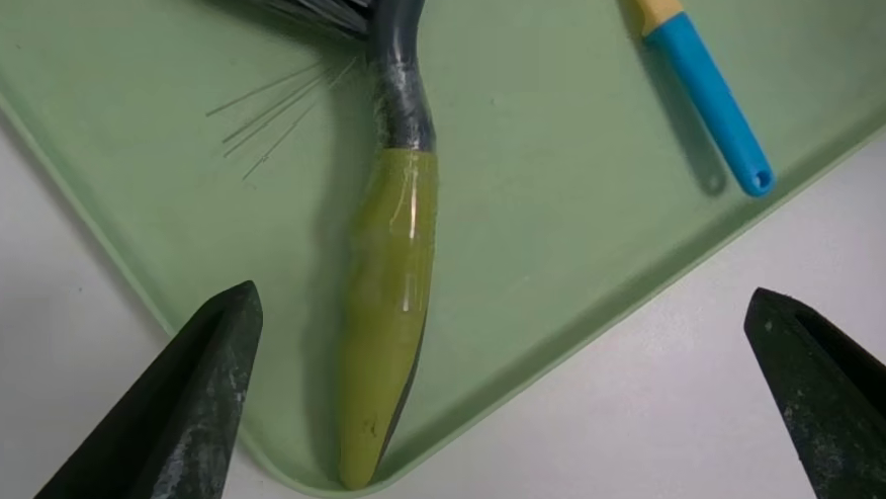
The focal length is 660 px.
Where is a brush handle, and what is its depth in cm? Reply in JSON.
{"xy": [391, 234], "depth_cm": 21.0}
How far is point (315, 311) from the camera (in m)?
0.23
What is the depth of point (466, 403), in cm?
25.0
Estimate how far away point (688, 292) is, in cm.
27.3
